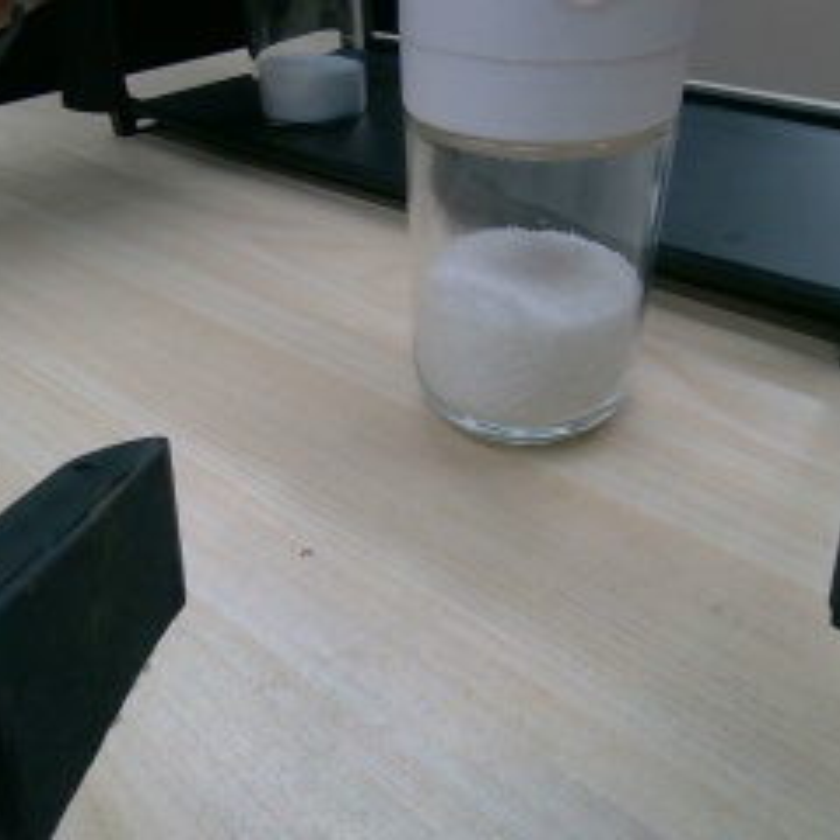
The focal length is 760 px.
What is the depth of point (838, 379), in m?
0.23
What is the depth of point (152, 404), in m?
0.22
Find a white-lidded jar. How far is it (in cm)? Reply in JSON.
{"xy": [544, 78], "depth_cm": 13.8}
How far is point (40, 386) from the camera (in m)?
0.23
